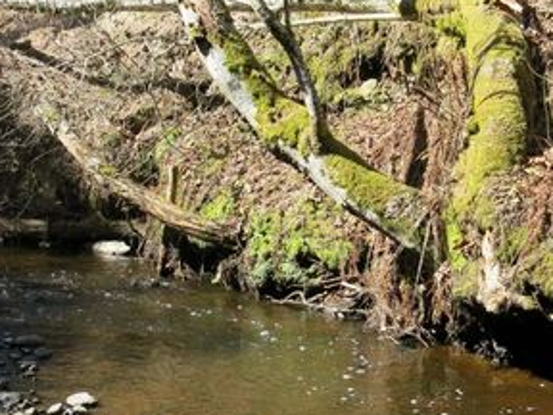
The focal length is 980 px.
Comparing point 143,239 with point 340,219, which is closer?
point 340,219

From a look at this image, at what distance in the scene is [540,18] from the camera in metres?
10.4

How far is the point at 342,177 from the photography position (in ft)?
27.8

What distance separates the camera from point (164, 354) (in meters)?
8.32

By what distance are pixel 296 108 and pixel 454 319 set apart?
2291 mm

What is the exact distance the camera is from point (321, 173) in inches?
336

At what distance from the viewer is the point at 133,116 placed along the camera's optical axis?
43.2 ft

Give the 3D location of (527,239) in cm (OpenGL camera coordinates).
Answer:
(188, -24, -747)

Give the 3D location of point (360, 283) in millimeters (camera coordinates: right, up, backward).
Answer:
(804, -733, -9582)

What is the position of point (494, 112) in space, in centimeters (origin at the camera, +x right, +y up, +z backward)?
(188, 82, -857)

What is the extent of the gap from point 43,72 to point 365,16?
518 centimetres

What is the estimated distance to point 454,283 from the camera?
7992 millimetres

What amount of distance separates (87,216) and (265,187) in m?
3.28

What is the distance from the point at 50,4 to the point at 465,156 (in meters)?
5.75

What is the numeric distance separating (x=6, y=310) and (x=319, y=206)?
3339 millimetres

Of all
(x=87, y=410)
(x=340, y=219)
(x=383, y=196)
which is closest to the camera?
(x=87, y=410)

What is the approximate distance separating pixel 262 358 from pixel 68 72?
695cm

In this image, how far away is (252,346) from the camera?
862 centimetres

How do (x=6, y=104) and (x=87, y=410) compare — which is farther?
(x=6, y=104)

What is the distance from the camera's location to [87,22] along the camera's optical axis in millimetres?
14574

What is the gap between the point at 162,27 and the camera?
14.4 m

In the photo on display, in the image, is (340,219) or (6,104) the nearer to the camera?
(340,219)

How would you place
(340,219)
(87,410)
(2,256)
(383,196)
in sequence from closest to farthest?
(87,410) < (383,196) < (340,219) < (2,256)
